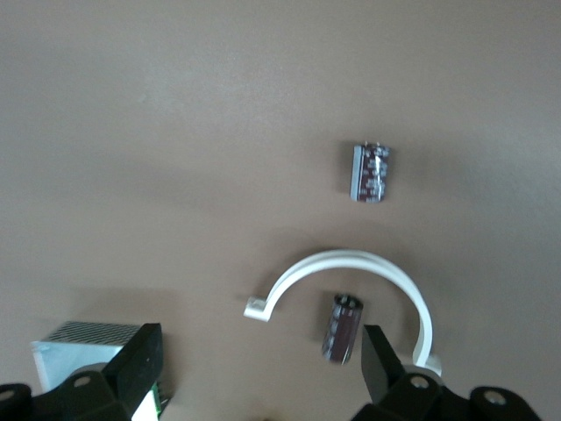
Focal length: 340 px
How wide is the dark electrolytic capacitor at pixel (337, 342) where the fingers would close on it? Just about 0.027 m.
